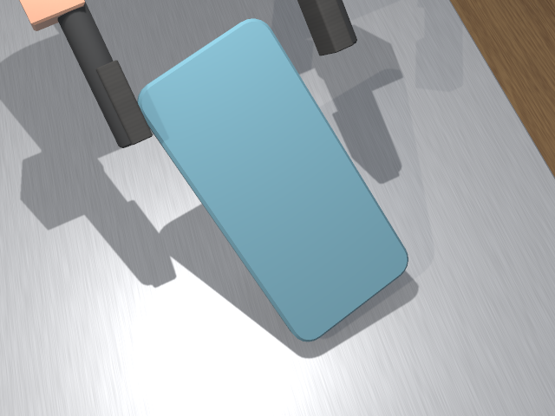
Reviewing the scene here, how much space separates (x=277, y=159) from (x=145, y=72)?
16.6 cm

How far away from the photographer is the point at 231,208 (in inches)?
13.35

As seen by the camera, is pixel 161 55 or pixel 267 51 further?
pixel 161 55

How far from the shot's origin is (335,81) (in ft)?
1.526

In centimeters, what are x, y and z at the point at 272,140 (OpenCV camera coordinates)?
(-0.2, -3.2, 34.0)

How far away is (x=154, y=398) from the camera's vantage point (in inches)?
14.08

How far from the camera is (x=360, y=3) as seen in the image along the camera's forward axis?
50.2cm

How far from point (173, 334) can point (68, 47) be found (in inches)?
8.67

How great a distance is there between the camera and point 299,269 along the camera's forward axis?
353 millimetres

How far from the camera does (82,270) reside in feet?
1.293

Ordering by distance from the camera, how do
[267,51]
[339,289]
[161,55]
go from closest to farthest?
[267,51] → [339,289] → [161,55]

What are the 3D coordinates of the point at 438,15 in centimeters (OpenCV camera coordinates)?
(11.1, -13.3, 49.7)

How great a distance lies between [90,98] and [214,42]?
15.8cm

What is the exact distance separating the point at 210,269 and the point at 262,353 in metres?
0.056

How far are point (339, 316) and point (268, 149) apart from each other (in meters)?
0.093

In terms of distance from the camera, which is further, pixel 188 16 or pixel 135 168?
pixel 188 16

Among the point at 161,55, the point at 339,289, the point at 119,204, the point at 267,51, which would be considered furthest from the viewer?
the point at 161,55

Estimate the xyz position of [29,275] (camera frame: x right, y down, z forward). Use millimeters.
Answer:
(-136, 37, 393)

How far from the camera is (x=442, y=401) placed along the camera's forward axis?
14.06 inches

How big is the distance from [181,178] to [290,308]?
116 mm

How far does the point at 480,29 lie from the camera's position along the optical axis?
1366mm

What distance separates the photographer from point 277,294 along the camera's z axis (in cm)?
35.1
